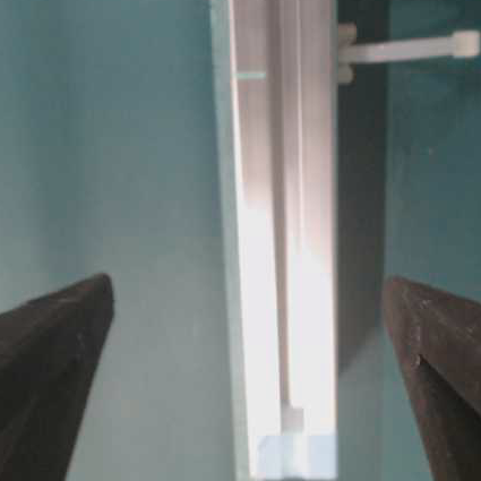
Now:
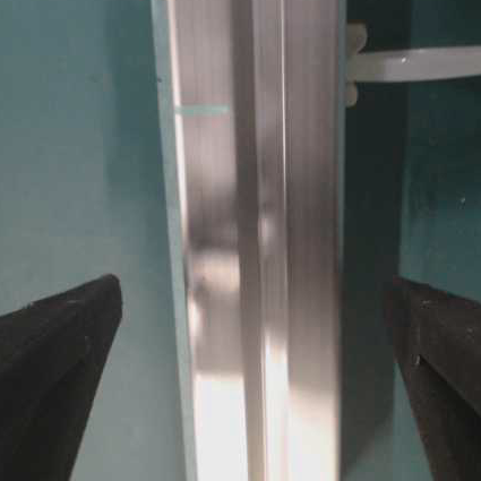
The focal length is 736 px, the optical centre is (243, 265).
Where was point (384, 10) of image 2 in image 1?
[370, 18]
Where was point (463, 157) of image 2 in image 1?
[428, 119]
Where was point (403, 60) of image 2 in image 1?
[381, 47]
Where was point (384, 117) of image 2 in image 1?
[372, 91]
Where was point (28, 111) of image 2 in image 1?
[127, 90]
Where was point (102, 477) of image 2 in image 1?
[170, 364]
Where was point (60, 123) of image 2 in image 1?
[149, 99]
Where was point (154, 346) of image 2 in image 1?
[210, 262]
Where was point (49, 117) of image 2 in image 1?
[141, 94]
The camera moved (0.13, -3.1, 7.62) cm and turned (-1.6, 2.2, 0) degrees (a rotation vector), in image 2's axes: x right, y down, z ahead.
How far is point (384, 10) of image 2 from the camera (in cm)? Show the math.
In image 1: (370, 18)
Lens distortion: small
With the camera's turn undone = (370, 18) rotated by (1.6, -2.2, 0) degrees = (342, -4)
Disparity in x = 342 - 384 = -42 px
Pixels from centre = 342 - 243 = 99 px
Depth = (focal length × move right - pixels from centre × move ahead) / disparity = (736 × 0.13 - 99 × 7.62) / (-42) = (95.68 - 754.38) / (-42) = -658.7 / (-42) = 15.7 cm
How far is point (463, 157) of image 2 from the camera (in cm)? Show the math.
In image 1: (428, 119)
Lens distortion: small
With the camera's turn undone = (428, 119) rotated by (1.6, -2.2, 0) degrees = (399, 99)
Disparity in x = 399 - 463 = -64 px
Pixels from centre = 399 - 243 = 156 px
Depth = (focal length × move right - pixels from centre × move ahead) / disparity = (736 × 0.13 - 156 × 7.62) / (-64) = (95.68 - 1188.72) / (-64) = -1093.04 / (-64) = 17.1 cm
